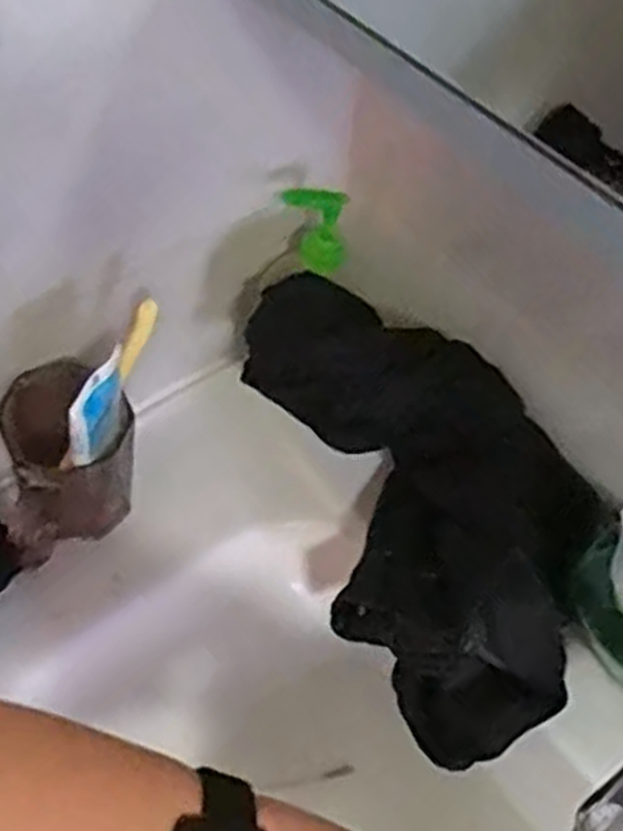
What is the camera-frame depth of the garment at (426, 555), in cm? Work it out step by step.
Opposite edges: (263, 288), (564, 704)
Actual size across the view ≈ 31.7 cm
Apparent size = √((564 − 263)² + (704 − 288)²) = 513 px
Focal length ≈ 950 px
Distance from the camera = focal length × actual size ÷ apparent size = 950 × 31.7 ÷ 513 = 58.7 cm
